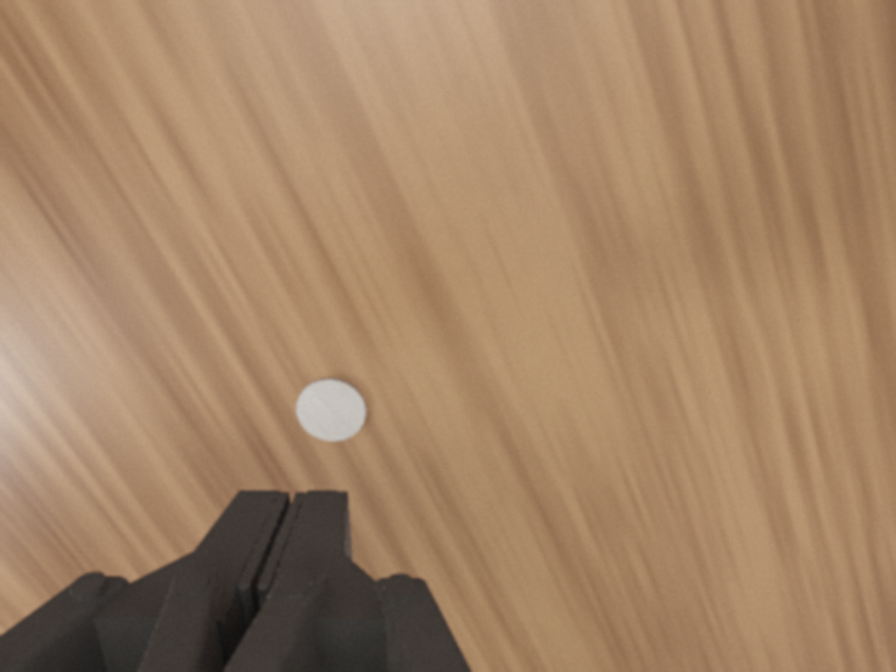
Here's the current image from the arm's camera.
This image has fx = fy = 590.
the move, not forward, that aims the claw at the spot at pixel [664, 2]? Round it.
Right 8 centimetres and up 10 centimetres.
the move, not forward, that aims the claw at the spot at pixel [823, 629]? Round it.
Right 16 centimetres and down 10 centimetres.
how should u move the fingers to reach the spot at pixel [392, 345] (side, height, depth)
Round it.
Right 1 centimetre, up 1 centimetre and forward 6 centimetres.
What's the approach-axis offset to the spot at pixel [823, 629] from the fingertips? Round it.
Roughly 7 centimetres.
